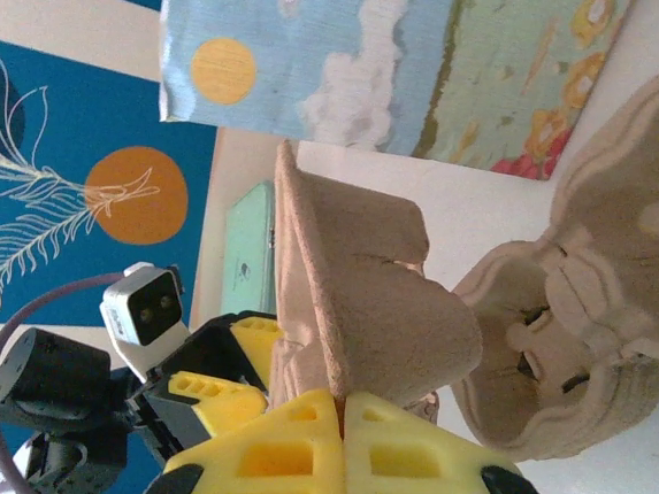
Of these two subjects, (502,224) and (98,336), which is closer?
(502,224)

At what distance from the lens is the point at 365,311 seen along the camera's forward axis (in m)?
0.110

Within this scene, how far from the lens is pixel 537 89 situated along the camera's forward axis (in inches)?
11.14

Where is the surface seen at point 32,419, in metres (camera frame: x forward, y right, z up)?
(0.329, -0.217, -0.127)

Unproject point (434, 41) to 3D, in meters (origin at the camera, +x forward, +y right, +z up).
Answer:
(0.241, 0.056, 0.110)

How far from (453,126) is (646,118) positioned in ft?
0.347

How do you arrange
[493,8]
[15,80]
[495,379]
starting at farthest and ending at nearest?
[15,80] > [495,379] > [493,8]

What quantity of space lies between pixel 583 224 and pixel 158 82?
2.322 ft

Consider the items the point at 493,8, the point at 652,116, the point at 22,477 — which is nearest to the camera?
the point at 652,116

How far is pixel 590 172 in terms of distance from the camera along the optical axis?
0.209m

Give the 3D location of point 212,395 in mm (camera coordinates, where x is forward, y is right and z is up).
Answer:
(272, -71, -90)

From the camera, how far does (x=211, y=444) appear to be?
7.0 centimetres

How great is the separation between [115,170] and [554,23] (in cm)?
66.6

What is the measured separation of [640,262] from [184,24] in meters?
0.230

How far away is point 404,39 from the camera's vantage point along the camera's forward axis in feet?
0.771

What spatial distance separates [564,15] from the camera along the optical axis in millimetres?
263

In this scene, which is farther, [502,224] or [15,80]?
[15,80]

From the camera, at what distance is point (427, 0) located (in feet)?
0.750

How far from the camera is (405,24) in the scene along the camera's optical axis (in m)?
0.231

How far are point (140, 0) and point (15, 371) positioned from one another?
624 millimetres

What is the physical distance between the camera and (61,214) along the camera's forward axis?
0.705m

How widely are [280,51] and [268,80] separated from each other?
15mm
